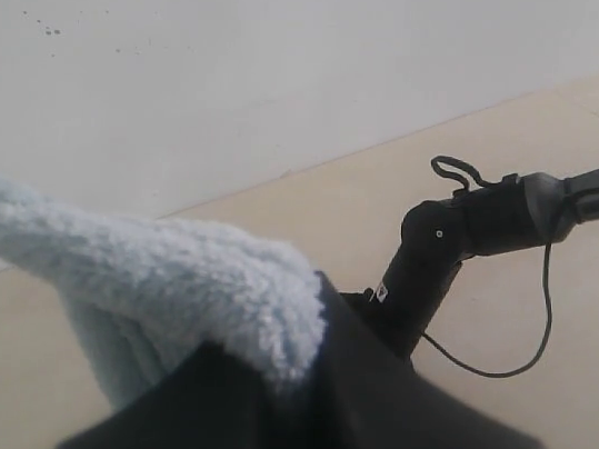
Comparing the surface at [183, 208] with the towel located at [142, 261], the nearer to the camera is the towel located at [142, 261].
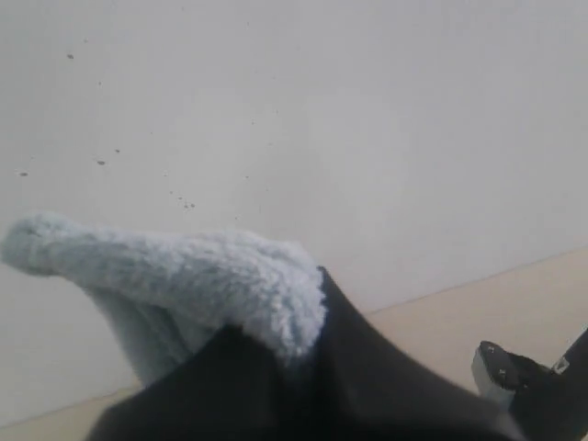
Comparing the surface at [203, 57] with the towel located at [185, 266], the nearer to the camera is the towel located at [185, 266].
